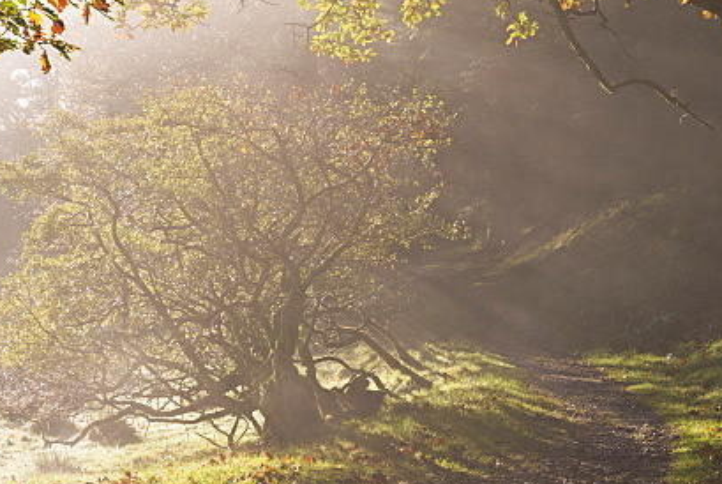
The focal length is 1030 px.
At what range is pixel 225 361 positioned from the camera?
62.5 feet

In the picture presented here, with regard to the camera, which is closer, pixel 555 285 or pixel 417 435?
pixel 417 435

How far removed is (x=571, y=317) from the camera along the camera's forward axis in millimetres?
31548

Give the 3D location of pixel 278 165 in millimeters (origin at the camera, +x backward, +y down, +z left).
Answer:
(-18184, -1358, 1482)

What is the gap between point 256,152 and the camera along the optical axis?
17909mm

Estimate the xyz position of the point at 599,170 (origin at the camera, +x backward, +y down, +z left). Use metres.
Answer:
(-41.36, -2.83, -8.85)

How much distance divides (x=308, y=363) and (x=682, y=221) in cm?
1951

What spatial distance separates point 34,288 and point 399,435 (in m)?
6.71

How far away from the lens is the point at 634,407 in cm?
2011

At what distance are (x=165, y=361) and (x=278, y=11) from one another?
36.5m

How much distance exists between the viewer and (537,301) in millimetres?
34204

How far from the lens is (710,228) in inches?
1289

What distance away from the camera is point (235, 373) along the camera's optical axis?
1704 centimetres

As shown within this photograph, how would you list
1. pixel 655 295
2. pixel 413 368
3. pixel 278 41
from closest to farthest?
pixel 413 368, pixel 655 295, pixel 278 41

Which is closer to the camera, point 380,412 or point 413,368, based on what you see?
point 380,412

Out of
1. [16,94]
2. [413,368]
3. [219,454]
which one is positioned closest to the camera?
[219,454]

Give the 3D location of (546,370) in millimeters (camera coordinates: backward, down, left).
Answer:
(-24853, 2823, -4045)

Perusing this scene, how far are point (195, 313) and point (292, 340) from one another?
171 centimetres

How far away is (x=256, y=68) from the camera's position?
133ft

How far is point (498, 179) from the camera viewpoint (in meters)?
43.5

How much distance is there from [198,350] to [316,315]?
7.38 feet

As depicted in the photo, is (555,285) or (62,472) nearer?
(62,472)

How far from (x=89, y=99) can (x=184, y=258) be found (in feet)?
77.6
